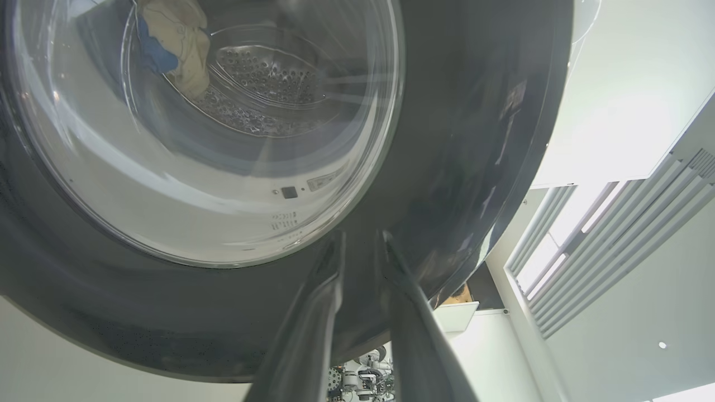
Of pixel column 654, row 35 and pixel column 582, row 135, the one nearer the lens is pixel column 654, row 35.
Pixel column 591, row 49 sits 0.829 m from the camera.
A straight line from pixel column 614, row 94 to pixel column 650, row 96 would be 0.154 m long.
Pixel column 590, row 80 sits 0.899 m from the camera.
The actual distance between pixel column 582, row 135 and pixel column 591, row 49 is close to 0.356 m.
In camera coordinates, pixel column 614, row 94 has a depth of 0.938 m.
From the viewpoint of this photo, pixel column 650, row 96 is 0.944 m away.
From pixel column 590, row 80 to pixel column 654, row 35 it is 0.211 m.
